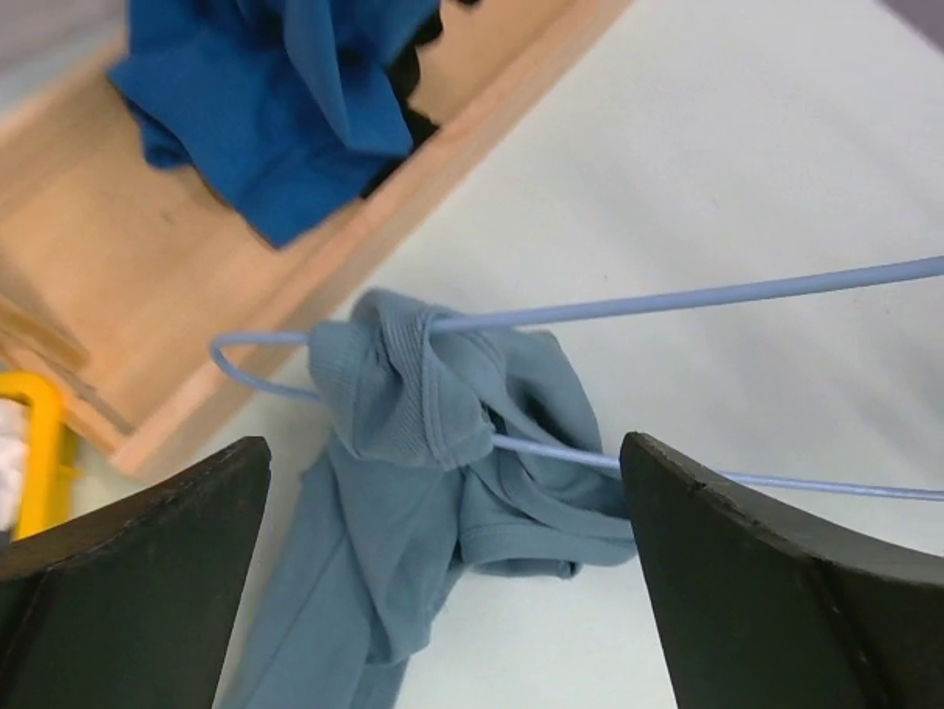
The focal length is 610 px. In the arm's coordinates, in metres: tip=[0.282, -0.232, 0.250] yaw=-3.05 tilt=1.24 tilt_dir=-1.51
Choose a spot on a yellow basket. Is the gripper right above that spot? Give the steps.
Yellow basket: pixel (52, 444)
Spot straight below the gripper: (421, 535)
Offset right in the picture ≈ -0.198 m
Offset up in the picture ≈ 0.046 m
Picture right, in the arm's axes = (cos(yaw), sin(yaw)) = (cos(-3.05), sin(-3.05)) = (-0.996, -0.091)
Picture up, in the arm's axes = (-sin(yaw), cos(yaw)) = (0.091, -0.996)
Move = offset right · picture right + offset up · picture up = -0.198 · (-0.996, -0.091) + 0.046 · (0.091, -0.996) = (0.201, -0.028) m
Goal = tip + move = (0.282, -0.232) + (0.201, -0.028) = (0.483, -0.260) m
Distance to move = √(0.201² + (-0.028)²) = 0.203 m
Lined up (within 0.02 m)? 0.203 ≥ 0.02, so no
